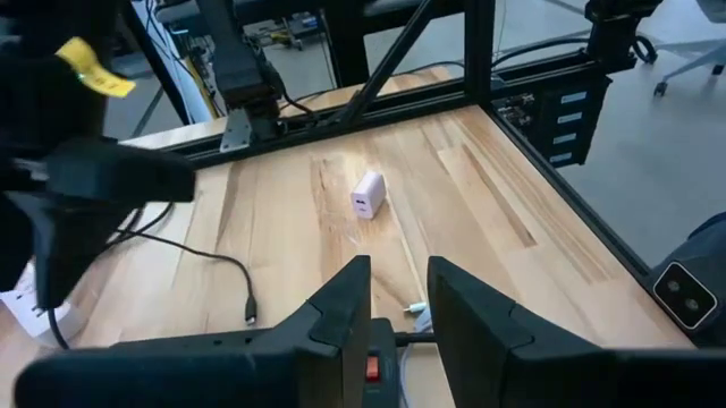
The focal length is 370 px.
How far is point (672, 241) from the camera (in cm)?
131.3
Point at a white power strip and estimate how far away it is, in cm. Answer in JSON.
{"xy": [18, 299], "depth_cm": 41.4}
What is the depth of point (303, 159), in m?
0.592
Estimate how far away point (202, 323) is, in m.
0.391
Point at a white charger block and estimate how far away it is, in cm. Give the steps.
Location: (369, 193)
Endpoints: (357, 216), (379, 173)
Span in pixels = sqrt((379 - 357)^2 + (216 - 173)^2) = 48 px
Real span: about 6.1 cm
Distance = focal length * real span / span in pixels = 370 * 6.1 / 48 = 47.0 cm
